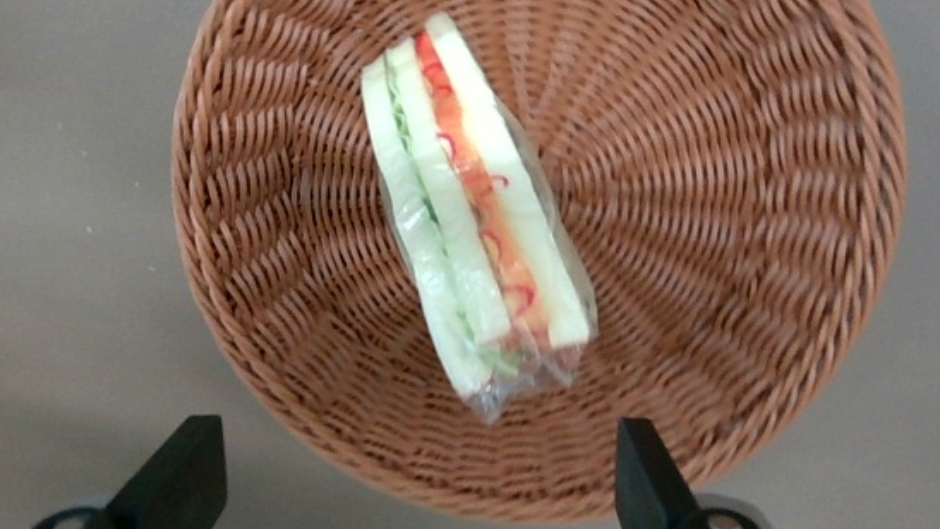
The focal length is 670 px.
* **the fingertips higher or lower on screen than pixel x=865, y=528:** higher
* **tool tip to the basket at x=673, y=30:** 8.0 in
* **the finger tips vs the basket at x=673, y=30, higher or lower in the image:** lower
